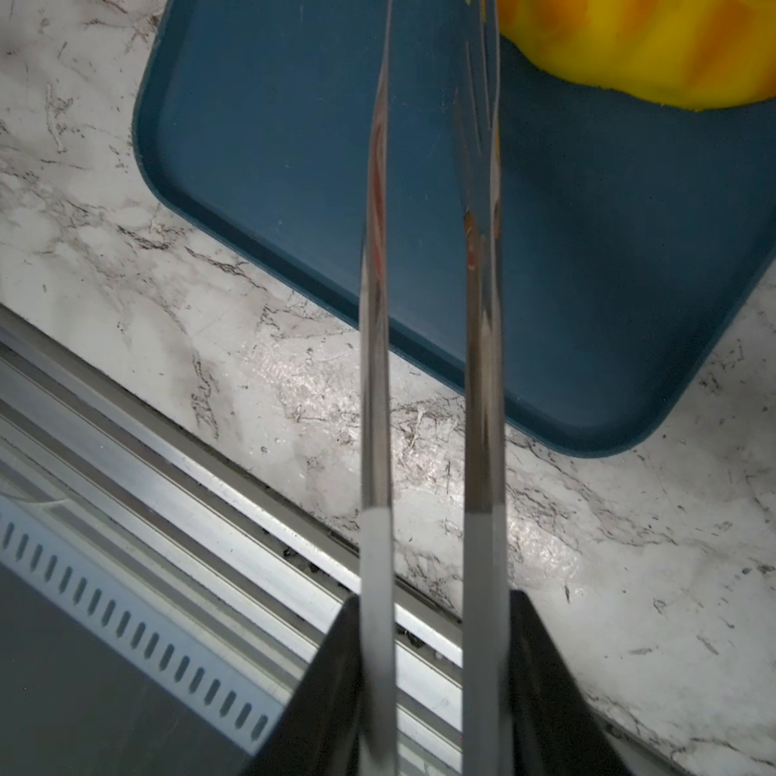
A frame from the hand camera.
To reach the blue tray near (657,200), how far do I go left or right, up or down, forward or back? Report lengths in mm. Positive means right and down and forward.
=> 90, -69, 126
